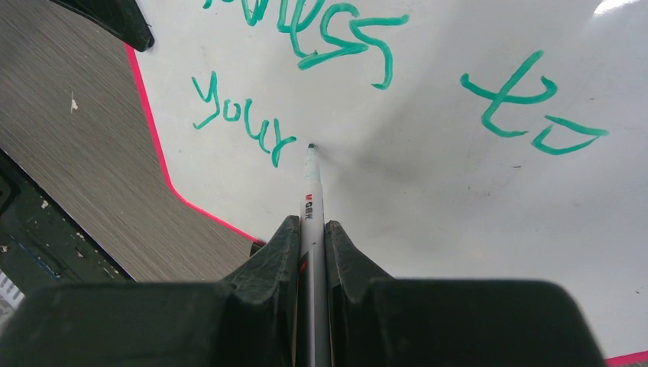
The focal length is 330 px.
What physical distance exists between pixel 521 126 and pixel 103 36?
1.317ft

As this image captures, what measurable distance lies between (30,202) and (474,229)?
1.496 ft

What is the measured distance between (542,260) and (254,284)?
0.156m

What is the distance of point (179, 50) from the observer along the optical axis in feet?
0.588

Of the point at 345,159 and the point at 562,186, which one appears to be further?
the point at 345,159

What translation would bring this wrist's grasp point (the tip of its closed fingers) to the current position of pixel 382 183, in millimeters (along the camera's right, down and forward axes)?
(37, -20, 31)

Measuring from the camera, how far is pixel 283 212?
0.249 metres

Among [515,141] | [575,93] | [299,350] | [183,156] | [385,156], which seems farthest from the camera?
[183,156]

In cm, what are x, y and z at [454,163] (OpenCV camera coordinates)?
(6.1, -1.1, 15.1)

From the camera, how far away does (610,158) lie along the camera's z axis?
0.392 feet

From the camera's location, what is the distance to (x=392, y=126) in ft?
0.500

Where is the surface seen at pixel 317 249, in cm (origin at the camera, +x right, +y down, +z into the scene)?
(-0.1, 2.2, 11.9)

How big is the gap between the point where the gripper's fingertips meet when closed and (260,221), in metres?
0.134

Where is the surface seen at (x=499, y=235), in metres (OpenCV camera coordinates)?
(0.091, 0.024, 0.168)

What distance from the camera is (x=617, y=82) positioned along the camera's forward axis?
10.4 centimetres

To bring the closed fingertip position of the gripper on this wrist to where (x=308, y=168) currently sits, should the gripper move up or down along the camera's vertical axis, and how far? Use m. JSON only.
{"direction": "up", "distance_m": 0.028}

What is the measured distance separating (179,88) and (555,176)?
7.97 inches

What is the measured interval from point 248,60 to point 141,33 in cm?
6.6

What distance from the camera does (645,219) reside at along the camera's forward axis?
12.9cm

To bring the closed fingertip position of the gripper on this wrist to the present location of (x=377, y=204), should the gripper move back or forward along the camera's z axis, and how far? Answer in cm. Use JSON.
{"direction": "forward", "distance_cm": 4.4}

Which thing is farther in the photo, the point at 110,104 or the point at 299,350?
the point at 110,104

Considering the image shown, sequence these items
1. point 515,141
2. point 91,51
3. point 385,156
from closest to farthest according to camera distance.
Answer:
point 515,141
point 385,156
point 91,51

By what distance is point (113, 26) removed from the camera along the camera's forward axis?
0.172 meters

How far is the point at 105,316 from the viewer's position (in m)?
0.032

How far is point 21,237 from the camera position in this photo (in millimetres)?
374

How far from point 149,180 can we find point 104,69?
0.417 ft

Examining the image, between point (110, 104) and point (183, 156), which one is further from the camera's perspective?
point (110, 104)
